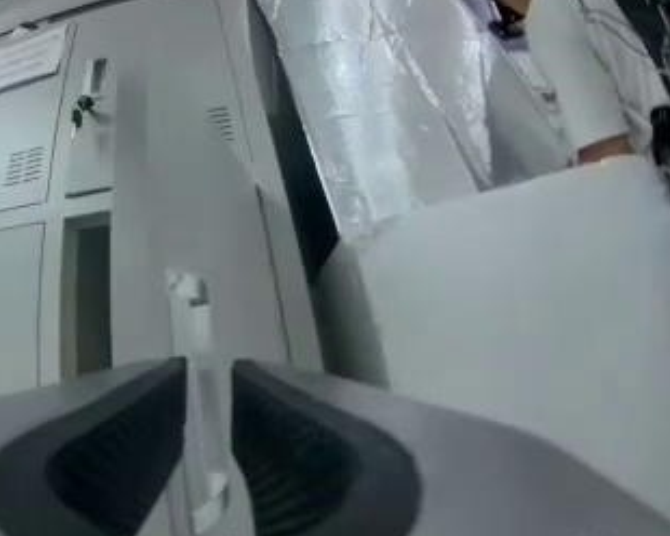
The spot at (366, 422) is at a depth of 7.9 centimetres.
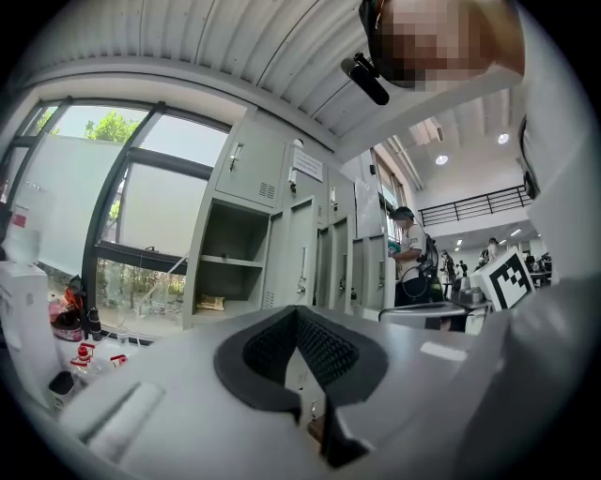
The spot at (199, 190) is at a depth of 112.4 centimetres.
